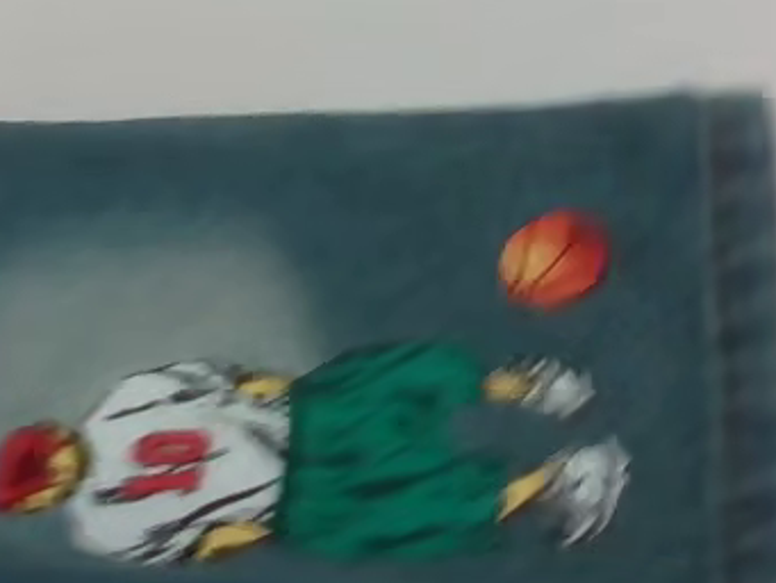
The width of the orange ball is 0.03m.
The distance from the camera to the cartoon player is 0.35m.
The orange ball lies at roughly 0.35m from the camera.
